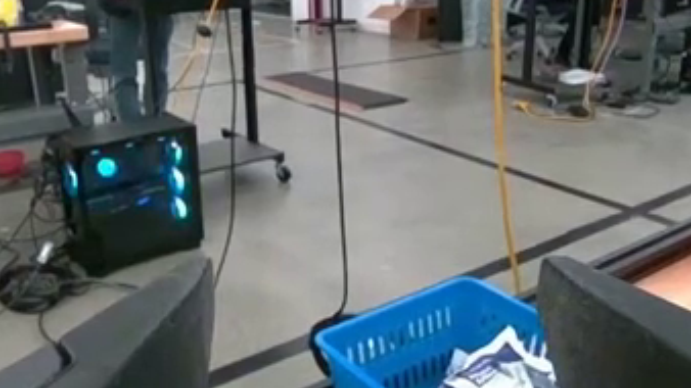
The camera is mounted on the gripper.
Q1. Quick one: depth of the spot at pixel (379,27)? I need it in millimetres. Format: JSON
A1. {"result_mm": 5405}

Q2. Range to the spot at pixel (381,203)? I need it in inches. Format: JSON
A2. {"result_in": 100}

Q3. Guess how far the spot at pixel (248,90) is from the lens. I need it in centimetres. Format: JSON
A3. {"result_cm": 281}

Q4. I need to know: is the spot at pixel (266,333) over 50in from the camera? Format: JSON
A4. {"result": true}

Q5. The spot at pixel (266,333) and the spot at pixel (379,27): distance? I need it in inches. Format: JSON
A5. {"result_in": 159}

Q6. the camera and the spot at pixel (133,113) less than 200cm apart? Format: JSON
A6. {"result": false}

